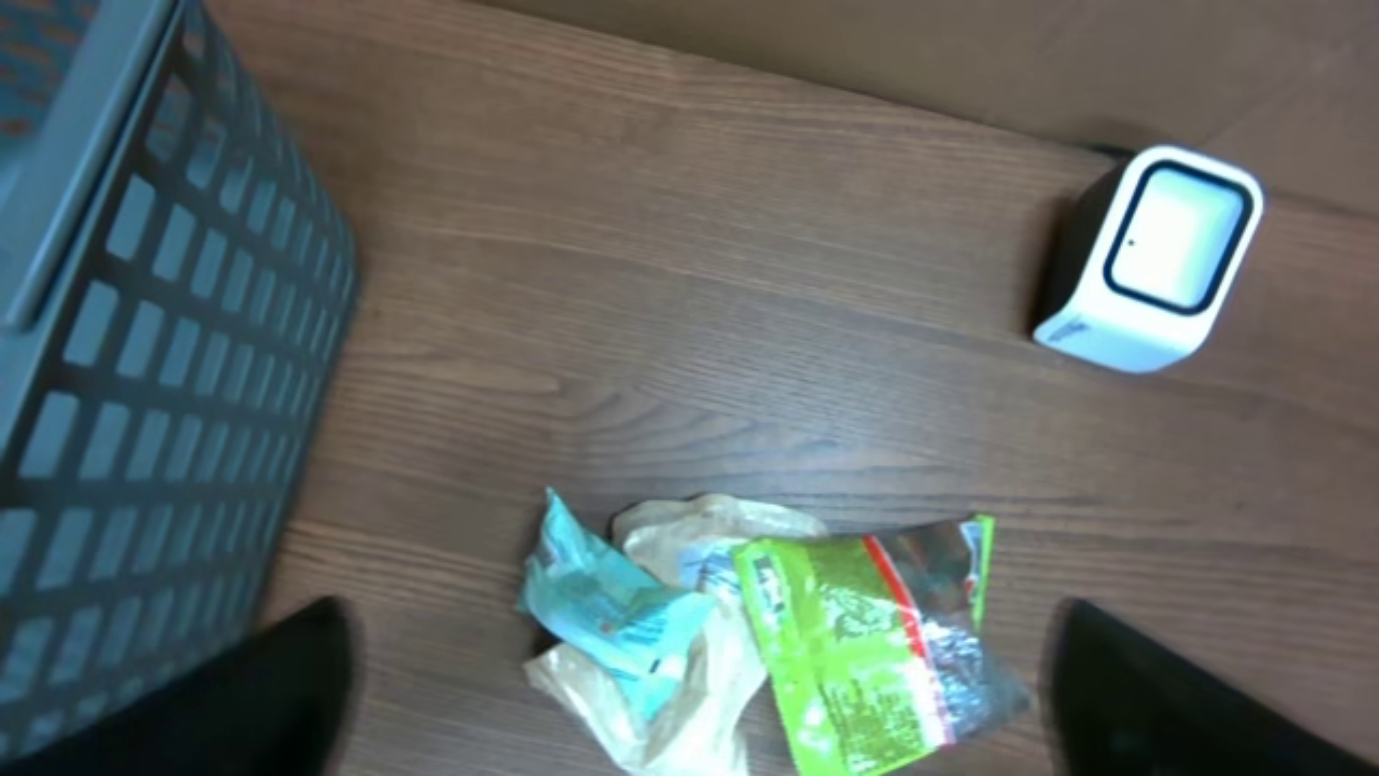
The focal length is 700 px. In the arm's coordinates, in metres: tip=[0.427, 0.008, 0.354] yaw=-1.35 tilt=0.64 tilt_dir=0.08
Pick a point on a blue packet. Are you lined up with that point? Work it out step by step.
Blue packet: pixel (625, 617)
Going straight down, the gripper lands at: (634, 546)
Gap right in the image ≈ -0.004 m
Gap up in the image ≈ -0.036 m
Image right, in the arm's axes = (cos(yaw), sin(yaw)) = (cos(-1.35), sin(-1.35)) = (0.219, -0.976)
Image up, in the arm's axes = (-sin(yaw), cos(yaw)) = (0.976, 0.219)
Move = gap right · image right + gap up · image up = -0.004 · (0.219, -0.976) + (-0.036) · (0.976, 0.219) = (-0.036, -0.004) m
Goal = tip + move = (0.427, 0.008) + (-0.036, -0.004) = (0.391, 0.004) m
Length of the move = √((-0.036)² + (-0.004)²) = 0.036 m
Lined up (within 0.02 m)? 0.036 ≥ 0.02, so no
